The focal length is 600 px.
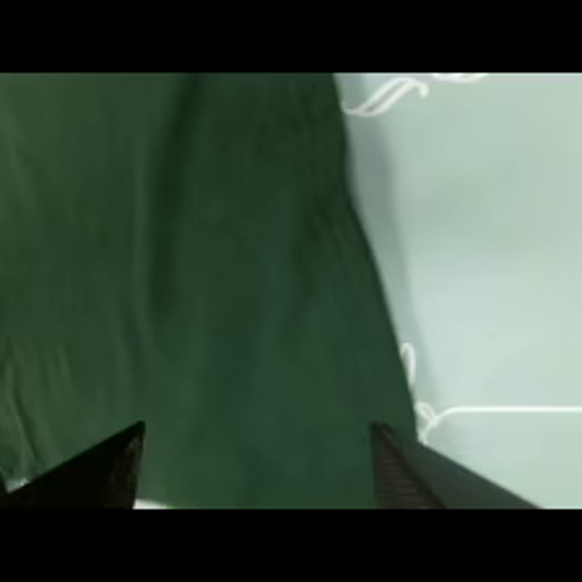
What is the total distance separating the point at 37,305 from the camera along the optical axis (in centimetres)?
34.5

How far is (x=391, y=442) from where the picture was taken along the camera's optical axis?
0.176 metres

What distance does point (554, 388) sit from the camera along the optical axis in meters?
0.206

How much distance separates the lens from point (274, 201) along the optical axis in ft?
0.828

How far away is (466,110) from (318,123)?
0.056m

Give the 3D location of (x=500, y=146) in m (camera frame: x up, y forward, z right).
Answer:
(0.057, 0.192, 0.080)

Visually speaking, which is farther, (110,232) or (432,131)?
(110,232)

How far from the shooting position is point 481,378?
8.75 inches

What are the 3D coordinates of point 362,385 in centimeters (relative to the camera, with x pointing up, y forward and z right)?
(-2.7, 25.7, 4.7)

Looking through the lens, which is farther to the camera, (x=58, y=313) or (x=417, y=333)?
(x=58, y=313)

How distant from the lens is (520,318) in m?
0.206

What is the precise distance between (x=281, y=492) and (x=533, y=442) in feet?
0.429

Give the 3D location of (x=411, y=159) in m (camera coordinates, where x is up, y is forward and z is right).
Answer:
(0.058, 0.212, 0.057)

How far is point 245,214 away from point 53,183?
0.392 feet

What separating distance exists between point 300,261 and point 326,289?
0.055ft

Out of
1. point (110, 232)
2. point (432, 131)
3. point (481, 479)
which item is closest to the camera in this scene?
point (481, 479)

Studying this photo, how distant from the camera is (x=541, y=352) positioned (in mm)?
205

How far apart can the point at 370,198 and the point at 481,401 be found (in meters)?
0.088

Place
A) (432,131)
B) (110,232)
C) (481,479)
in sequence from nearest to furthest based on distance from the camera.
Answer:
(481,479), (432,131), (110,232)

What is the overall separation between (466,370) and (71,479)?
5.89 inches

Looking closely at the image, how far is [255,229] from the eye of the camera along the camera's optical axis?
26.4cm

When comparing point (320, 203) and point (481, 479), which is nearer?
point (481, 479)

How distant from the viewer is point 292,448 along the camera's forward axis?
0.959ft
